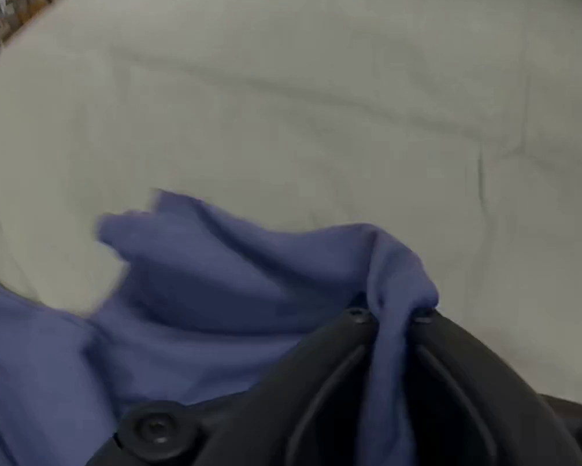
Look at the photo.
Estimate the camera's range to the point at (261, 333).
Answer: 12.4 centimeters
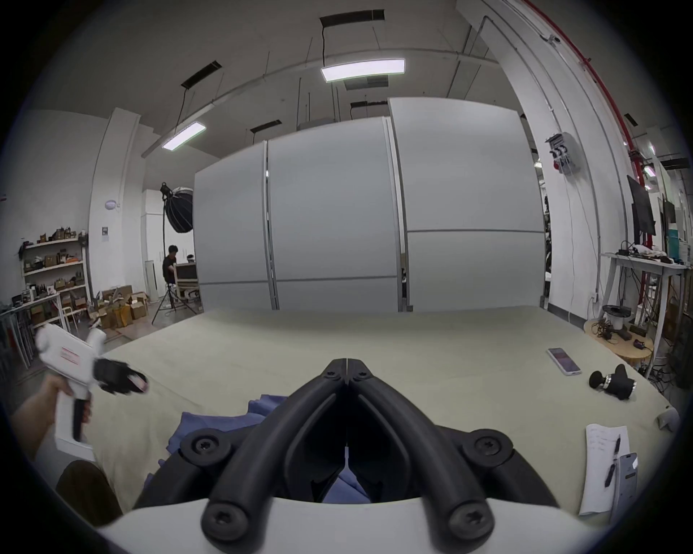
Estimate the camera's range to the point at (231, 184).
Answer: 154.5 centimeters
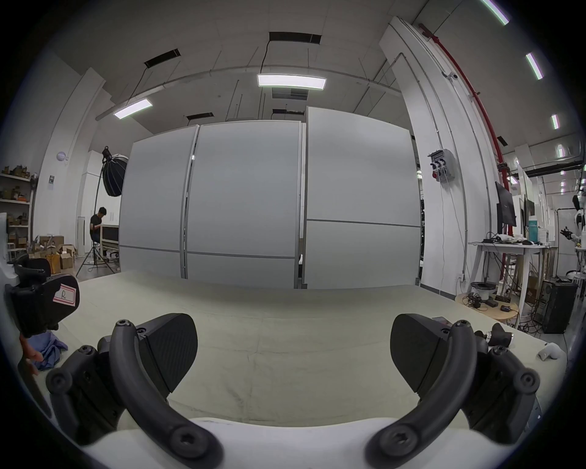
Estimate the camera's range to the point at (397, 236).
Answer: 141.0 centimeters
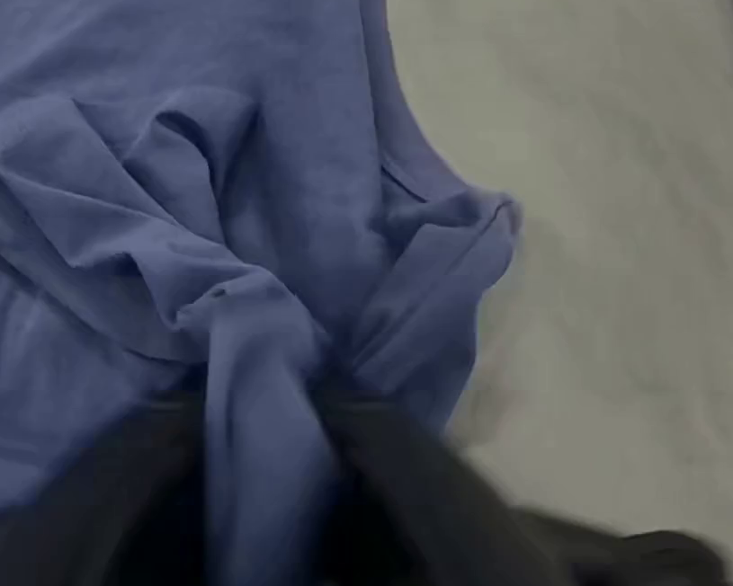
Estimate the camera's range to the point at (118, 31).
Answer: 15.5 centimeters
